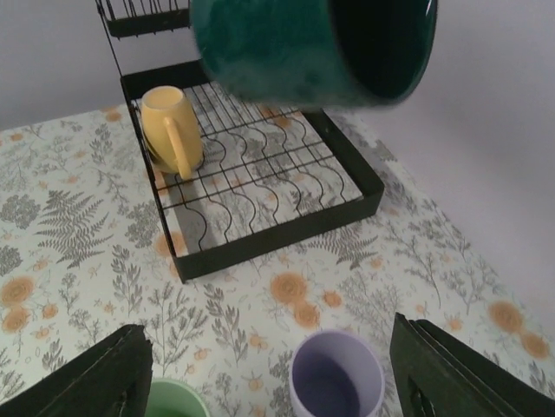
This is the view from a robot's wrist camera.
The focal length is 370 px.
Compute the up-down displacement of the lavender tumbler located at [336, 373] from the gripper's pointing axis in the gripper frame.
243 mm down
Align with the yellow mug located at [166, 112]: left or right?
left
Shift the hand to face the dark teal mug located at [294, 52]: how much over and up or down?
4 mm to the right, then 66 mm up
Determine if the end effector, advanced 200 mm along its pointing direction, would still be short of the yellow mug located at [166, 112].
yep
What left-right shift would put the TCP in line with the lavender tumbler located at [336, 373]?
58 mm to the right
Advance the TCP 36 mm along its approach direction: would it remain short of the dark teal mug located at [294, 52]?
yep
